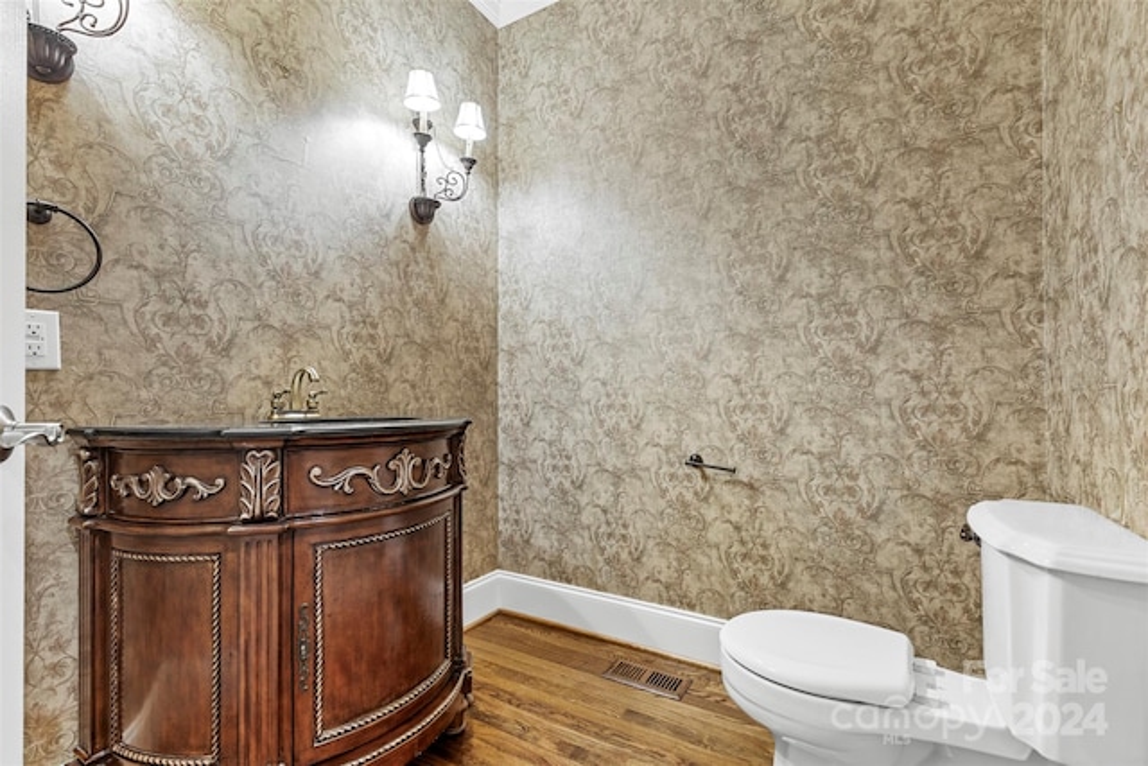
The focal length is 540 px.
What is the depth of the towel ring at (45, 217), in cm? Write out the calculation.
Opposite edges: (49, 201), (49, 295)
Real size ≈ 21.0 cm
Size in the image = 295 - 201 = 94 px
Depth = focal length × real size / size in the image = 540 × 21.0 / 94 = 120.6 cm
